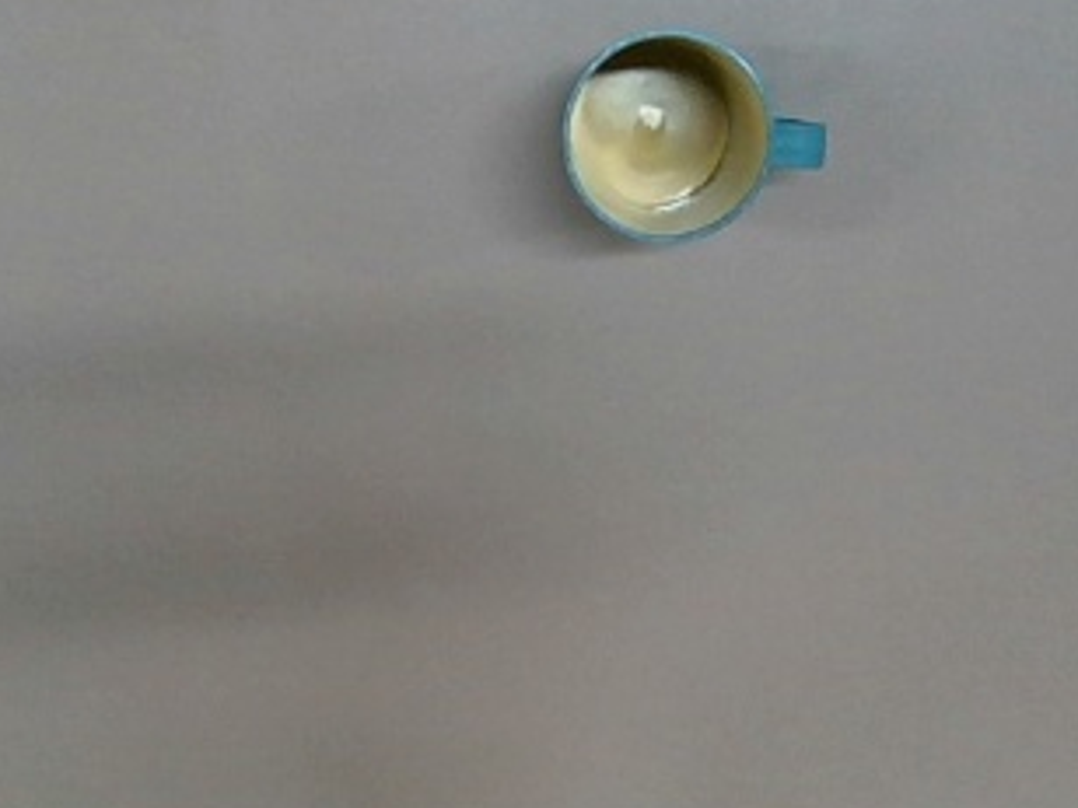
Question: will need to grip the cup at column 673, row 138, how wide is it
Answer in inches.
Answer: Roughly 3.6 in

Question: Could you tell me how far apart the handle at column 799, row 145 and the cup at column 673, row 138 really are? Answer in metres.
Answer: Roughly 0.057 m

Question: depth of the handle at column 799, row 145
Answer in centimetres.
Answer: Roughly 59.0 cm

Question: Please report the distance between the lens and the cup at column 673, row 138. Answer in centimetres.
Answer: Roughly 61.1 cm

